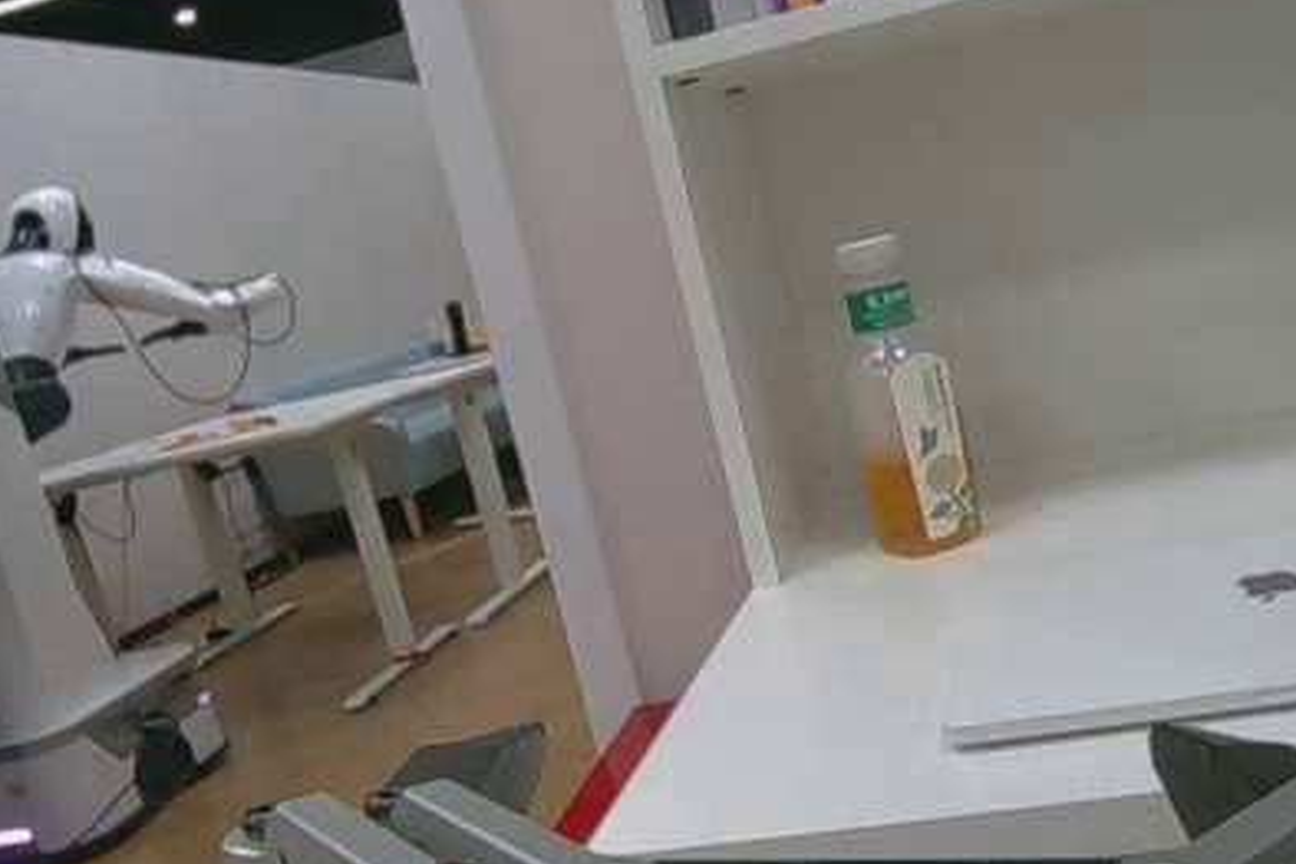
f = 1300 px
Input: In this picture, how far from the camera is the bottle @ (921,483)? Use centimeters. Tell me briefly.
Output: It's about 80.1 centimeters away.
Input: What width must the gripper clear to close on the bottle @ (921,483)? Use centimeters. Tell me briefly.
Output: Probably around 6.3 centimeters.
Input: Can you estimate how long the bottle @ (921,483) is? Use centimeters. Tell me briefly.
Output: About 19.5 centimeters, I think.
